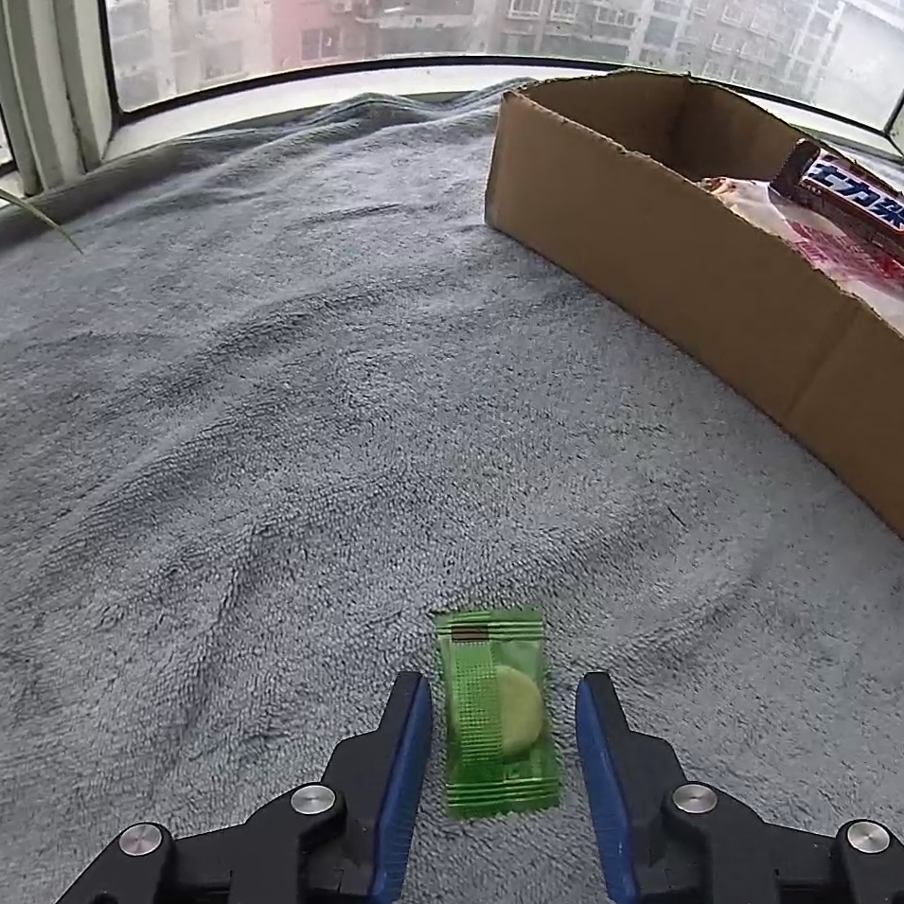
If you measured straight from the grey fleece blanket at pixel <186, 480> to the small green snack packet at pixel <502, 758> with a ruler, what would you get?
[1] 111 mm
[2] 52 mm
[3] 12 mm
[4] 25 mm
=> [1] 111 mm
To pick up the small green snack packet at pixel <502, 758>, how wide is it across?
[1] 34 mm
[2] 22 mm
=> [2] 22 mm
which of the grey fleece blanket at pixel <186, 480> and the small green snack packet at pixel <502, 758> does the camera see from farther away
[1] the small green snack packet
[2] the grey fleece blanket
=> [2] the grey fleece blanket
